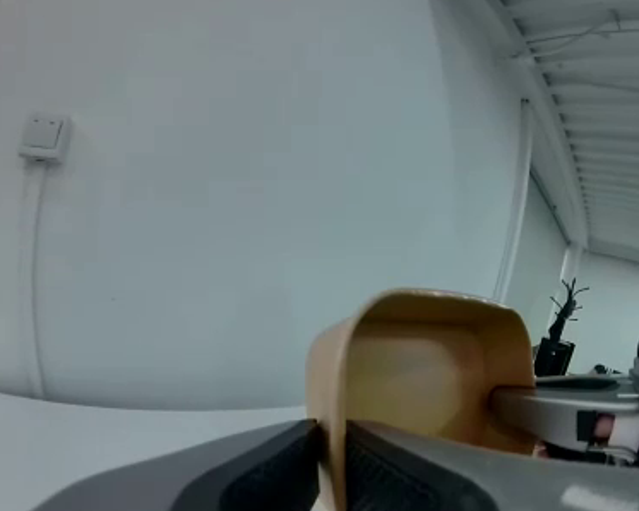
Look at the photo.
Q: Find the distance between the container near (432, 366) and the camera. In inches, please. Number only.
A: 5.9
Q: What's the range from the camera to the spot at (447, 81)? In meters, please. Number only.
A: 0.857
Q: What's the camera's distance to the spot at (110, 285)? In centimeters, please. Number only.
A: 41.6
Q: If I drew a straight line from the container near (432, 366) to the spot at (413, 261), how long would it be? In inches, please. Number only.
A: 29.7
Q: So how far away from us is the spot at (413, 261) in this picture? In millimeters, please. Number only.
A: 859
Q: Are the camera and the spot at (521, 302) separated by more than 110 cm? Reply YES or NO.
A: YES
